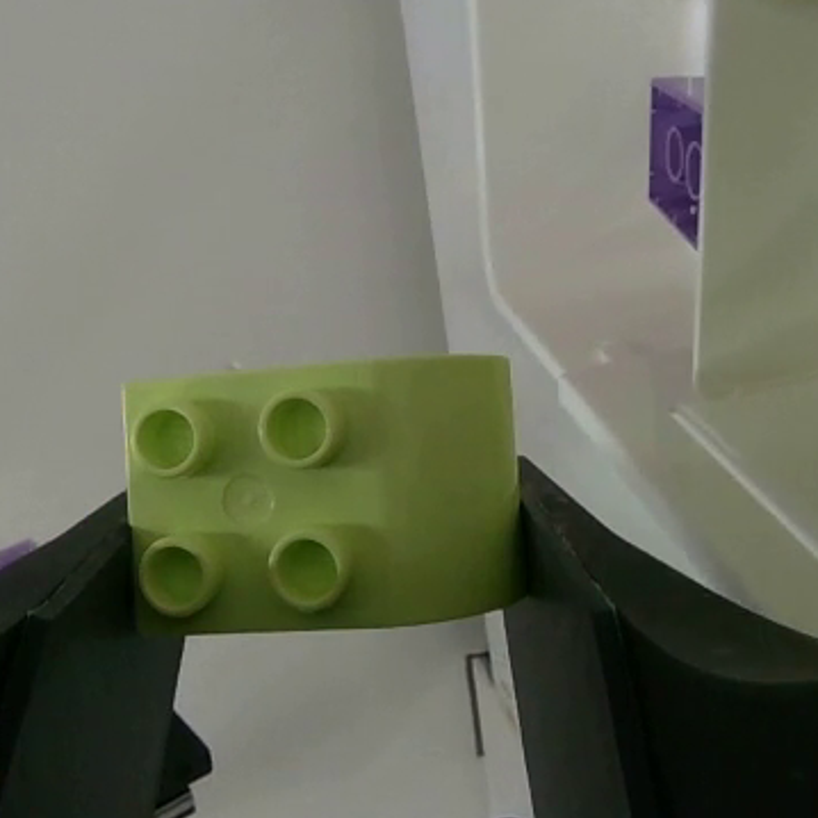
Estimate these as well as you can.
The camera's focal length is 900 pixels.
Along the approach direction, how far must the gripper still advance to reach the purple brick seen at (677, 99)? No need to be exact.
Roughly 0.10m ahead of the tips.
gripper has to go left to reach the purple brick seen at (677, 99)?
no
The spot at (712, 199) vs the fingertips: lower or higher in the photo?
In the photo, the spot at (712, 199) appears higher than the fingertips.
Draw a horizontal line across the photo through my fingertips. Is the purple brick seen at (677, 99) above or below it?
In the photo, the purple brick seen at (677, 99) is above the fingertips.
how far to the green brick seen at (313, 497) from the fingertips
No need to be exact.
Distance is 0.04m.
